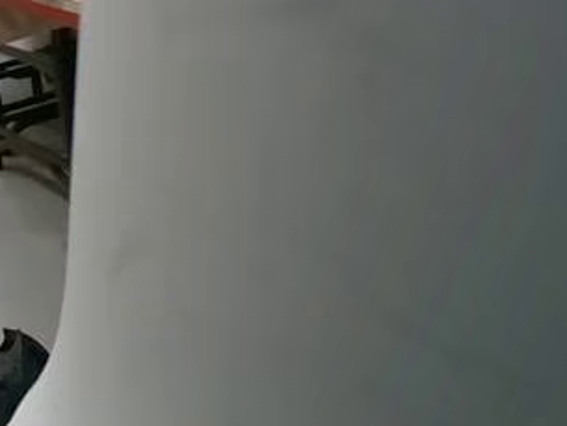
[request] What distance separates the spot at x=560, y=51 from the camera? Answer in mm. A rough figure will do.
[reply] ~59 mm.
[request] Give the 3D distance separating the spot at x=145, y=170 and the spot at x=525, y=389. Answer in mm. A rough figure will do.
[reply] ~36 mm.
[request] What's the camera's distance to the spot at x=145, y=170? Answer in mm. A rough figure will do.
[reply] ~64 mm.
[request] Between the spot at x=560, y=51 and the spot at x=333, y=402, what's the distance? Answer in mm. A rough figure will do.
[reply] ~31 mm.
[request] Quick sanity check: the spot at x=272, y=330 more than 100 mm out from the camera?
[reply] No.
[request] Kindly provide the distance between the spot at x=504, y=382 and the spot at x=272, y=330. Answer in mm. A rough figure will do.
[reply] ~19 mm.
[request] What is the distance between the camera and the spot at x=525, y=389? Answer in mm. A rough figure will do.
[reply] ~65 mm.
